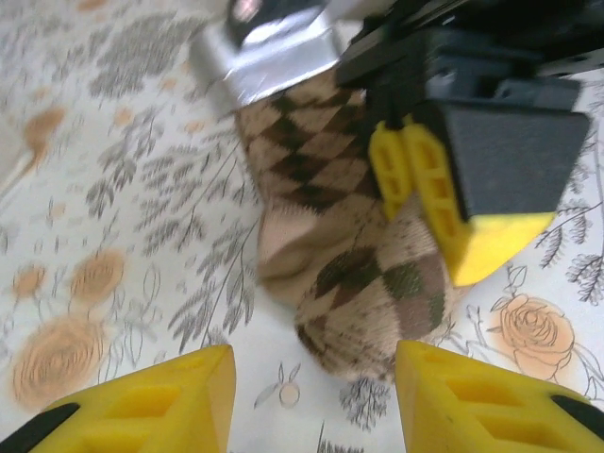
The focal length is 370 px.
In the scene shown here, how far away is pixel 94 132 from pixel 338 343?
243 mm

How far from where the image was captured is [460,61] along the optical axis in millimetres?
108

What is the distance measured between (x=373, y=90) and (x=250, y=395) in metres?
0.13

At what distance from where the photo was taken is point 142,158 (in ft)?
0.79

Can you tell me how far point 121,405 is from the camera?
0.230 feet

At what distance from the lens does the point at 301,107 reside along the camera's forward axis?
0.22 meters

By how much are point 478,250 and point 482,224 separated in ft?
0.04

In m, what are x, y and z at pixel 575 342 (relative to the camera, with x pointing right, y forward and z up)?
(0.103, 0.138, -0.044)

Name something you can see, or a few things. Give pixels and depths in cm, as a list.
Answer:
- checked sock (341, 275): 14.6 cm
- blurred silver block (269, 56): 9.7 cm

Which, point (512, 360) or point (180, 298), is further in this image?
point (180, 298)

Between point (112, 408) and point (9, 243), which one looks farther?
point (9, 243)

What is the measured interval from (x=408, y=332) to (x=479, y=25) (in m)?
0.10

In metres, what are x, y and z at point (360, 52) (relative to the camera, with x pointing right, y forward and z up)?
(0.021, 0.143, 0.068)

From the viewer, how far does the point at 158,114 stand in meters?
0.27

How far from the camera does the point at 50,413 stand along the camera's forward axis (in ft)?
0.21

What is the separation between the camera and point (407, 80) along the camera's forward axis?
116 millimetres

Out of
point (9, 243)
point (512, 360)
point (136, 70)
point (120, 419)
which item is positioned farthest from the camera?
point (136, 70)

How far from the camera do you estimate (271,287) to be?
15.9 centimetres
